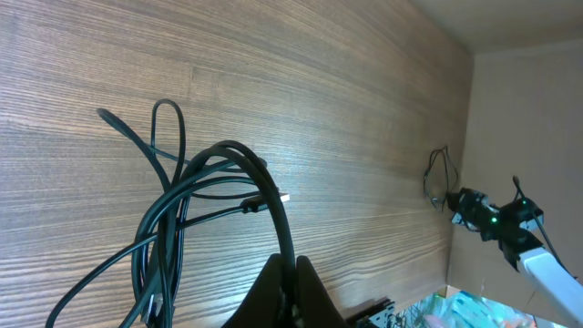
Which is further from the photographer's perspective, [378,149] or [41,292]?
[378,149]

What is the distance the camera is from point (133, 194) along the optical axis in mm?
341

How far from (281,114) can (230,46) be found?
0.413 ft

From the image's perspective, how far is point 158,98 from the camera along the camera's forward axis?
34.9cm

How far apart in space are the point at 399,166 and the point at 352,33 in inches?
13.27

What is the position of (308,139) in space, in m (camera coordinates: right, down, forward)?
(0.028, -0.044, 0.517)

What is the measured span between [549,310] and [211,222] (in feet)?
3.219

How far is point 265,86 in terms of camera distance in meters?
0.446

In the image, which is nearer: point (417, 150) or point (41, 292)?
point (41, 292)

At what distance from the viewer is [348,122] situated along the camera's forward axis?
0.583 meters

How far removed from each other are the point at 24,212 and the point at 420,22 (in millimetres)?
832

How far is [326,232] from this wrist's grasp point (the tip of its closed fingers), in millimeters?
491

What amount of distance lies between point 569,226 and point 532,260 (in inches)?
13.30

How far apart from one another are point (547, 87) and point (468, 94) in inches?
7.91

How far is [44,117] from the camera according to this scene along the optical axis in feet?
0.928

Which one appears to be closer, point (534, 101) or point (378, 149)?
point (378, 149)

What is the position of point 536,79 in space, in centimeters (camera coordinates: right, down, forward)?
(71.2, -24.9, 85.3)

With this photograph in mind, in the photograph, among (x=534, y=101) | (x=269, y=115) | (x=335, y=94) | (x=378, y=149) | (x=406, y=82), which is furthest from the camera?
(x=534, y=101)

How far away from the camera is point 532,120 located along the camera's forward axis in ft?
2.809

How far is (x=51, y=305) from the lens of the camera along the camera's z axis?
11.82 inches

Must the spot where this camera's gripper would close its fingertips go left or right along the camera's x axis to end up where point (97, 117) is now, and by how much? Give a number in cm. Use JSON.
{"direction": "left", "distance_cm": 20.6}

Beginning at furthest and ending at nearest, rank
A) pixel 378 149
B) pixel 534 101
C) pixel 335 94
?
pixel 534 101 → pixel 378 149 → pixel 335 94

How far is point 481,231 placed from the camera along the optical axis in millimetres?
714

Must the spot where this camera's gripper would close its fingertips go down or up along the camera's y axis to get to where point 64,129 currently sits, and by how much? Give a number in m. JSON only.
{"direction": "up", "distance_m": 0.069}

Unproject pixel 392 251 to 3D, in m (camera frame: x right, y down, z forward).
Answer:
(0.252, 0.217, 0.744)

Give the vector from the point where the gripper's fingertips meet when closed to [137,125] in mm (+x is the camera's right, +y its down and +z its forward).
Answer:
(-177, -79, 242)

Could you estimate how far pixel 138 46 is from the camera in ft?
1.080
